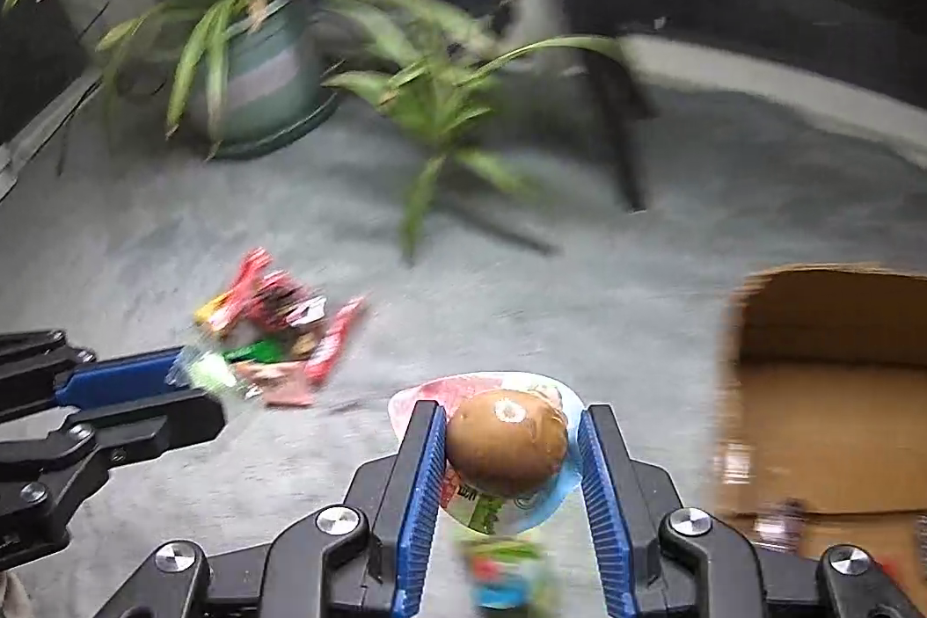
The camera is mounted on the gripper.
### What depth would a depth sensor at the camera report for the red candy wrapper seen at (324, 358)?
26.8 centimeters

